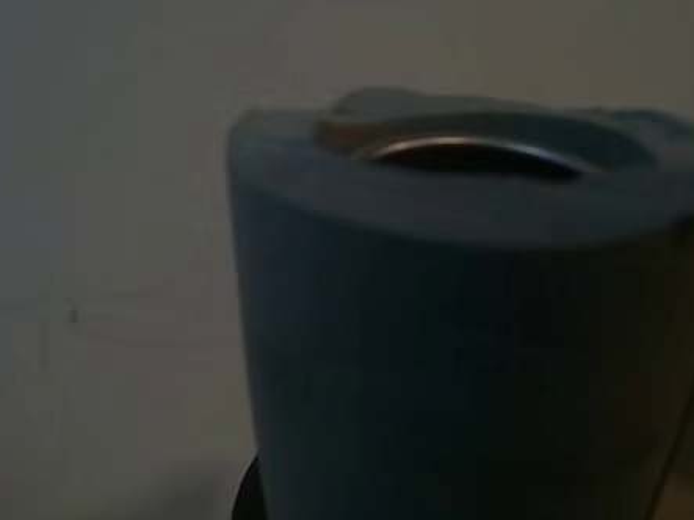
nearer item, the spot at (75, 0) vs the spot at (127, 519): The spot at (75, 0).
depth of the spot at (296, 60): 19 centimeters.
nearer item, the spot at (83, 72) vs the spot at (470, 72): The spot at (83, 72).
depth at the spot at (221, 10): 18 centimeters.
